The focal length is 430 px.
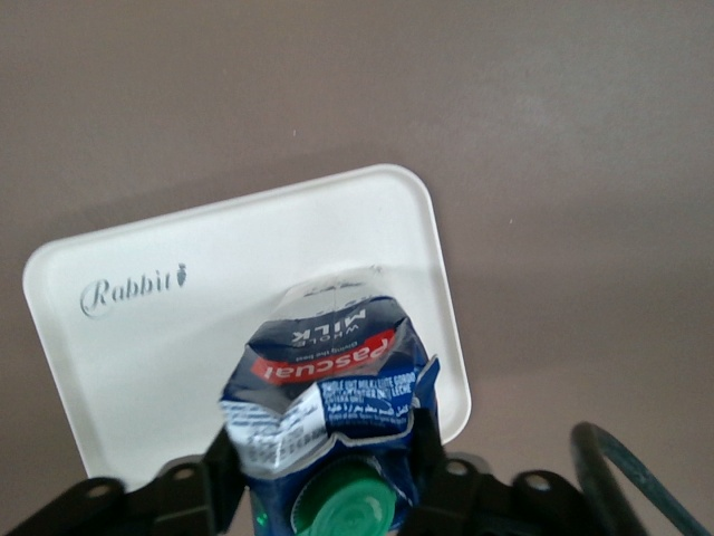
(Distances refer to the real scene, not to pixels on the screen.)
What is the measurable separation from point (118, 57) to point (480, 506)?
0.35 metres

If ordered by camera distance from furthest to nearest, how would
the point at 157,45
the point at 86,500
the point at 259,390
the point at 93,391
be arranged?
the point at 93,391 > the point at 157,45 > the point at 259,390 > the point at 86,500

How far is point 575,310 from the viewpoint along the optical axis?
0.33 meters

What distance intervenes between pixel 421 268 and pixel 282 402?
21.2 cm

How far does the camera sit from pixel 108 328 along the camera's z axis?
0.32m

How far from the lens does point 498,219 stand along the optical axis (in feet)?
1.05

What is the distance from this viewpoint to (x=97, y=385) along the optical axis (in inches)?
12.84

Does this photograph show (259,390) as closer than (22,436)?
Yes

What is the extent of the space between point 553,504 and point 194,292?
279mm

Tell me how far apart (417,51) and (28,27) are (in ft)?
0.89

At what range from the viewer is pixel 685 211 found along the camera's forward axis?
0.32 meters

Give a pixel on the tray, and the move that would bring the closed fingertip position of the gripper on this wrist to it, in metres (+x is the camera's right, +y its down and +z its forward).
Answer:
(169,336), offset (-0.132, -0.010, 0.158)

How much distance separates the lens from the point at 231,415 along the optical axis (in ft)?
0.41

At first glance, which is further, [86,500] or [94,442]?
[94,442]

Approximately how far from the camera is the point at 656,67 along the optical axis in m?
0.31

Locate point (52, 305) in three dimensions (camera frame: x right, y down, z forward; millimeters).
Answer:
(-227, 26, 316)

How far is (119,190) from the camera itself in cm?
31.2

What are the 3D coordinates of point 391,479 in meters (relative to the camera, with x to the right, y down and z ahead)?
(0.009, 0.063, 0.129)
